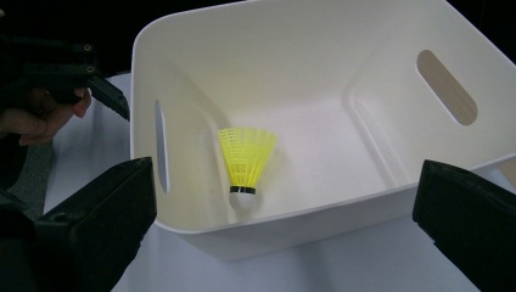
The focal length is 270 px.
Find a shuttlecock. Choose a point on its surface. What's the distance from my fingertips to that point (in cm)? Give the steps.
Where the fingertips would meet: at (278, 161), depth: about 11.2 cm
Shuttlecock: at (246, 163), depth: about 26.5 cm
Ahead = object depth - fingertip depth = 26.5 - 11.2 = 15.3 cm
Right of the fingertips: about -2.0 cm
Down from the fingertips: about 1.1 cm
Straight-line distance = sqrt(ahead^2 + right^2 + down^2) = sqrt(15.3^2 + (-2.0)^2 + 1.1^2) = 15.5 cm
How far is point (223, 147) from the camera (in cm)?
27.1
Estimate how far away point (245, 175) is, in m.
0.264
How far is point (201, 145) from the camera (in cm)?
30.8
